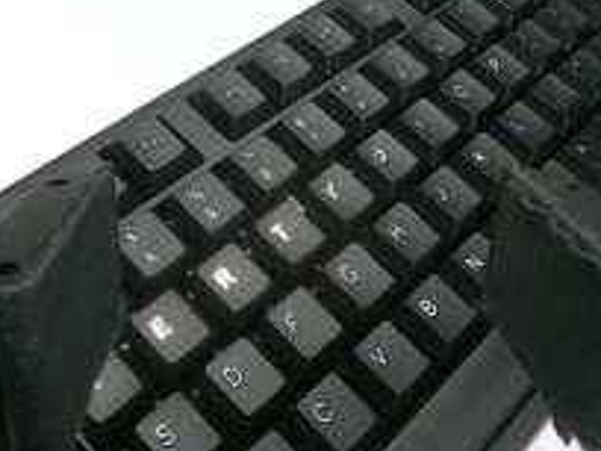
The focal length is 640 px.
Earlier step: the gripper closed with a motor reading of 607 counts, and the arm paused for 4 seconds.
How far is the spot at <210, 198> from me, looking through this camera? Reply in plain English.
The estimated depth of the spot at <210, 198> from the camera is 0.157 m.
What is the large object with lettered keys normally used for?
Typing on a computer.
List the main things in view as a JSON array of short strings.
["black keyboard", "two dark gripper fingers", "white surface"]
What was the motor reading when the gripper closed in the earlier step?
The motor reading was 607 counts.
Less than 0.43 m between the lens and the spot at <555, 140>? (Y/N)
Y
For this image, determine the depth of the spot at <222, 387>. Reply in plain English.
Along the camera's viewing axis, the spot at <222, 387> is 0.133 m out.
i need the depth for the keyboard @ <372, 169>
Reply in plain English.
The range from the camera to the keyboard @ <372, 169> is 0.172 m.
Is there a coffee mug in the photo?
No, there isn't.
